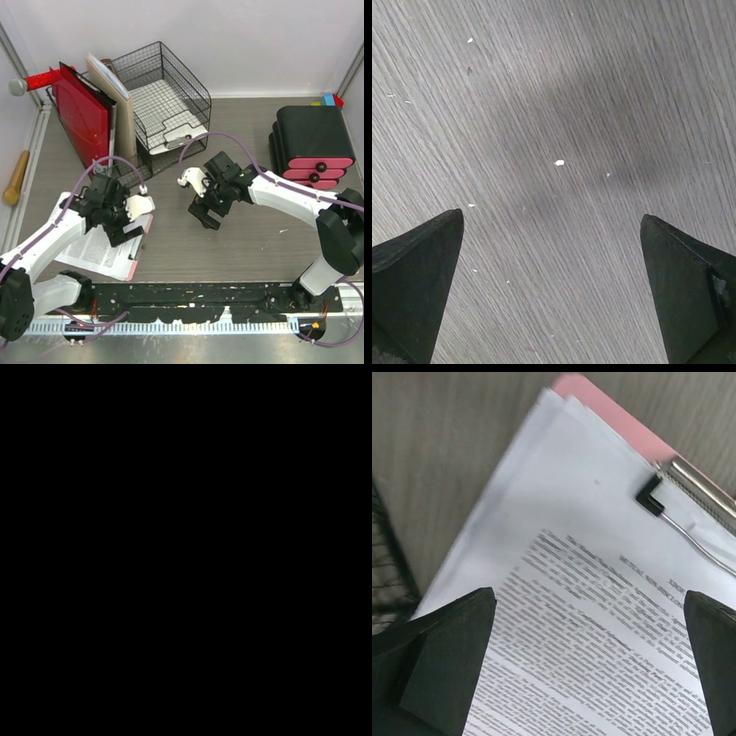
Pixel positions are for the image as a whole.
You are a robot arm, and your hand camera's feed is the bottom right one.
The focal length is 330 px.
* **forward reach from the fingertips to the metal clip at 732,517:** 3.9 cm
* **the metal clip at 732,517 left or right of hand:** Right
